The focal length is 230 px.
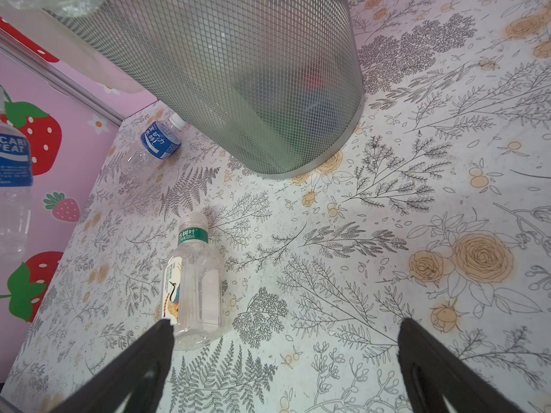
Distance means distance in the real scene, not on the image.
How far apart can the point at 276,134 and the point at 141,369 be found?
21.4 cm

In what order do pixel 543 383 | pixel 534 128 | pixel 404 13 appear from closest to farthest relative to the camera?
pixel 543 383 < pixel 534 128 < pixel 404 13

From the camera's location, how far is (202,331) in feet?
0.837

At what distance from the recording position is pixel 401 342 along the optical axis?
0.091 m

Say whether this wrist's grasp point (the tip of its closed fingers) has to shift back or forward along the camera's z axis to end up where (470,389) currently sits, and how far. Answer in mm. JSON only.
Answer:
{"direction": "back", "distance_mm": 36}

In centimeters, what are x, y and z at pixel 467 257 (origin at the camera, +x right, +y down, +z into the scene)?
(16.3, 4.1, 18.9)

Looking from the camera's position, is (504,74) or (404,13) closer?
(504,74)

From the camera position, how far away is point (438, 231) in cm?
20.7

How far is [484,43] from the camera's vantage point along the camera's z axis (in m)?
0.248

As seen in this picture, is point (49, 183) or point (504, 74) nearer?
point (504, 74)

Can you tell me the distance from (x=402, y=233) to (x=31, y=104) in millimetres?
958

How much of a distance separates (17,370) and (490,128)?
910 millimetres

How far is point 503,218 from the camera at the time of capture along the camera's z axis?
0.608ft

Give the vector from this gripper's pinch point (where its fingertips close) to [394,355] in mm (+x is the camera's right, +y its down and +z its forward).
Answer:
(97, 69, 97)

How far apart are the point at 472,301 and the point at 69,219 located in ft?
3.025

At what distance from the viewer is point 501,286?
172 mm

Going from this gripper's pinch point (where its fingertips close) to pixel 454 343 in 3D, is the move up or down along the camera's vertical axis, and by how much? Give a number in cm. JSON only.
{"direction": "down", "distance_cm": 5.2}

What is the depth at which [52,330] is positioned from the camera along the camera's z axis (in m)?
0.512

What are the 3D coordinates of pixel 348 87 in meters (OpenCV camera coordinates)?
(0.082, -0.124, 0.252)

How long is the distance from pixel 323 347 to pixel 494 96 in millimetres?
291

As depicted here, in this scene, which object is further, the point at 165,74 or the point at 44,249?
the point at 44,249

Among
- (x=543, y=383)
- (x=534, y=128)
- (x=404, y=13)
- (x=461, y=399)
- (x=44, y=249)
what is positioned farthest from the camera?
(x=44, y=249)

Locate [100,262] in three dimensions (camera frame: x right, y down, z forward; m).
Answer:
(-0.375, 0.111, 0.517)

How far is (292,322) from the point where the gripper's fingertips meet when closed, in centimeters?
16.8

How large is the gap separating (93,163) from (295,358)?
2.793 feet

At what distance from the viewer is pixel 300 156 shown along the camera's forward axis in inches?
11.27

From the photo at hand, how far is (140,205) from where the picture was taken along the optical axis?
0.520 meters
